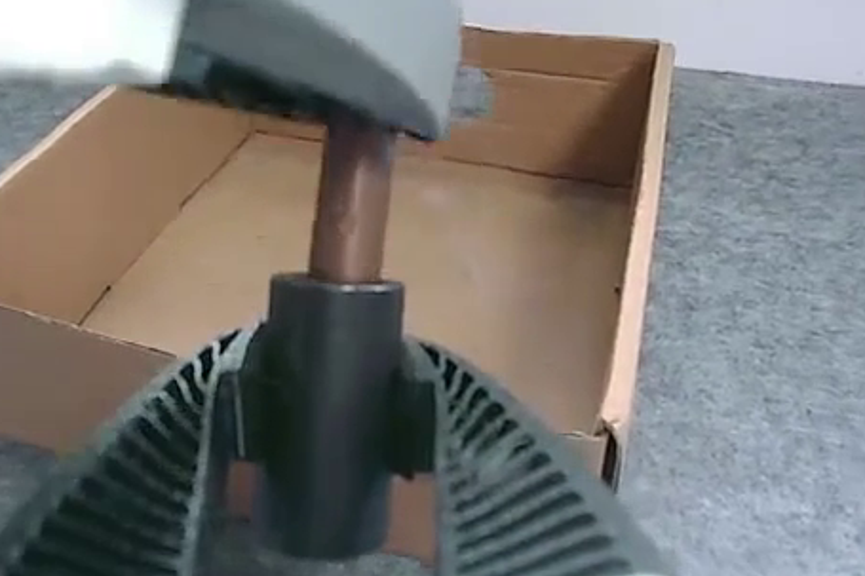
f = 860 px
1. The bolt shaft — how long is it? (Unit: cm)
2 centimetres.
